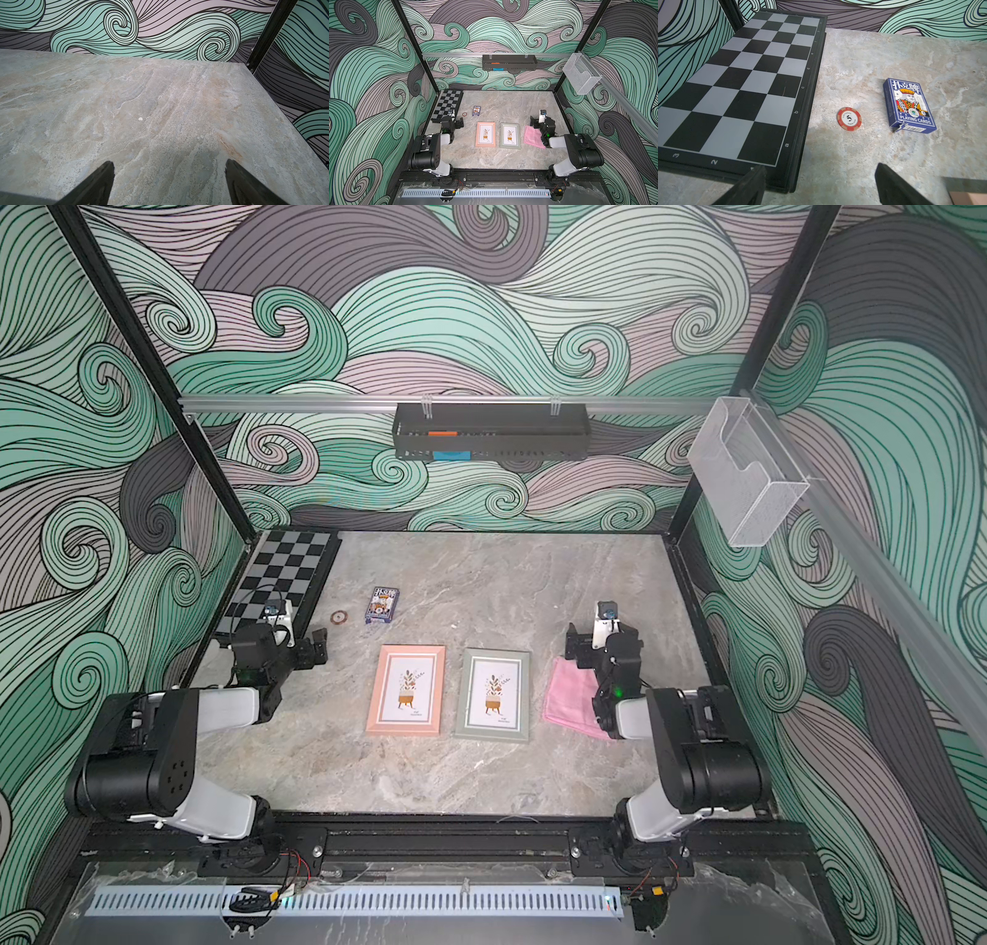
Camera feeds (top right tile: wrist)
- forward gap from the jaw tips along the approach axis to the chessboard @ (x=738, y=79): 107 mm.
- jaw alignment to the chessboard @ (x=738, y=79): Left 123 mm; up 41 mm.
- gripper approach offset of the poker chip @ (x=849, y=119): 95 mm.
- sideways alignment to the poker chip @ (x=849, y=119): Right 47 mm.
